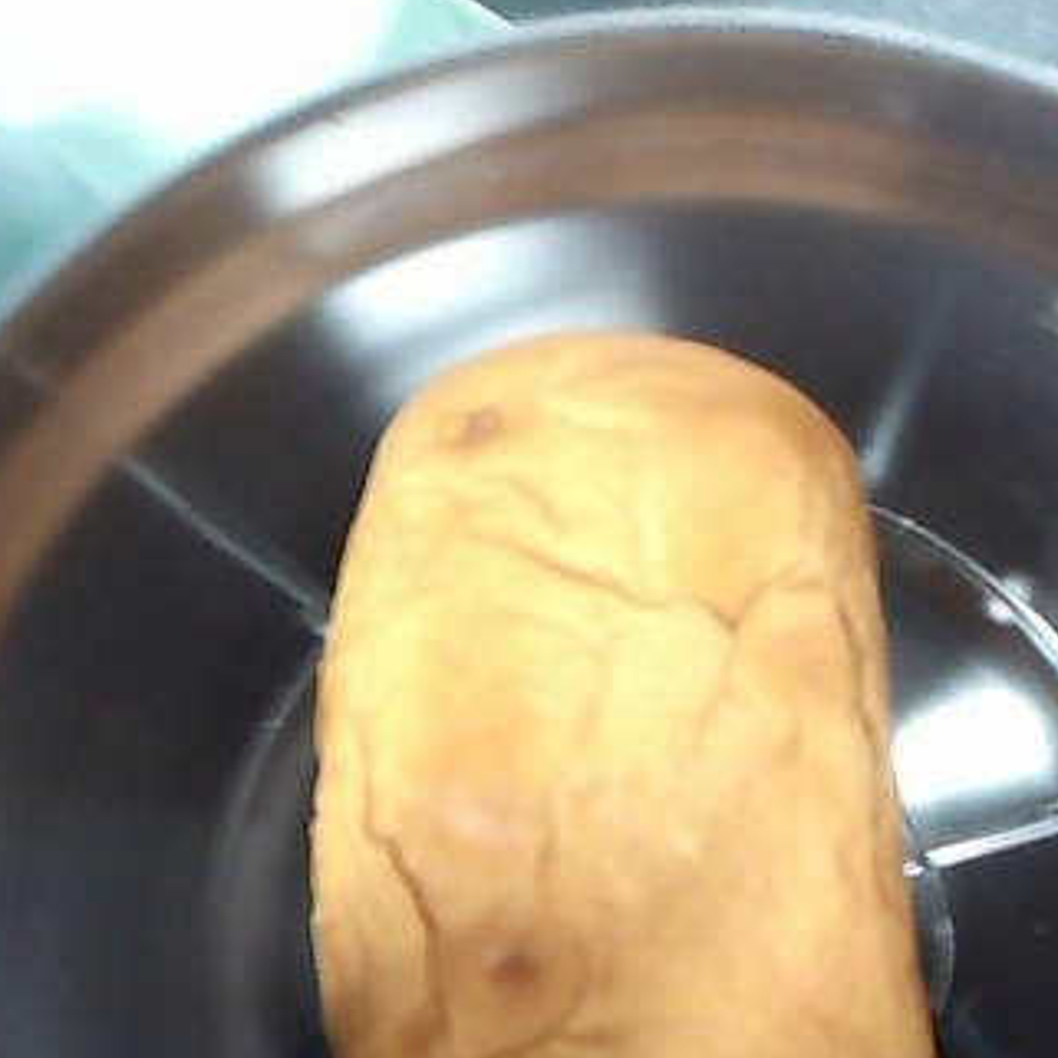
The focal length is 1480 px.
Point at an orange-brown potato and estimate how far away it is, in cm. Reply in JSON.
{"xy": [617, 881], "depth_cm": 10.1}
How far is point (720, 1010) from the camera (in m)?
0.101
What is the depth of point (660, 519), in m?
0.109
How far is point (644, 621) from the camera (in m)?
0.106
